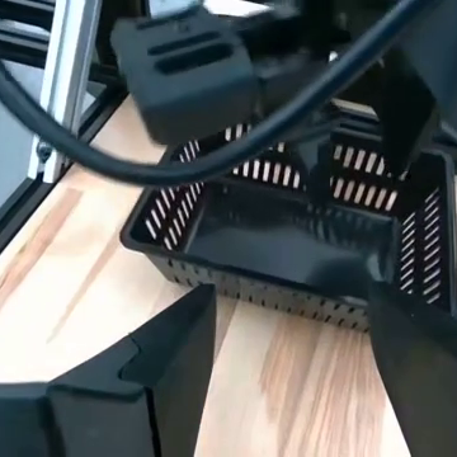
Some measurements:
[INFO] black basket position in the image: x=300, y=235
